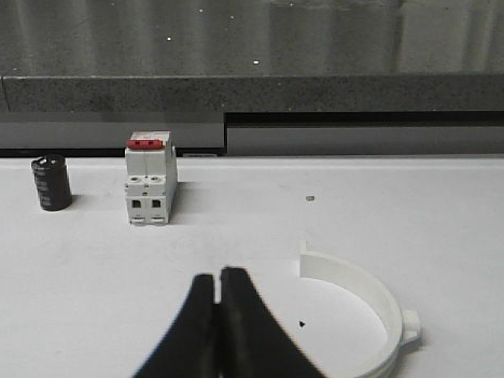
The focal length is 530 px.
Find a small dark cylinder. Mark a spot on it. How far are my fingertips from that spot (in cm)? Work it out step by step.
Where the fingertips would meet: at (228, 312), depth ≈ 11.7 cm
Small dark cylinder: at (50, 169), depth ≈ 48.3 cm
Ahead = object depth − fingertip depth = 48.3 − 11.7 = 36.6 cm
Right of the fingertips ≈ -15.3 cm
Down from the fingertips ≈ -3.0 cm
Total distance = √(ahead² + right² + down²) = √(36.6² + (-15.3)² + (-3.0)²) = 39.8 cm
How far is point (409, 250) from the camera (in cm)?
42.8
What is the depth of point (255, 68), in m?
0.556
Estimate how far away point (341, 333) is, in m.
0.352
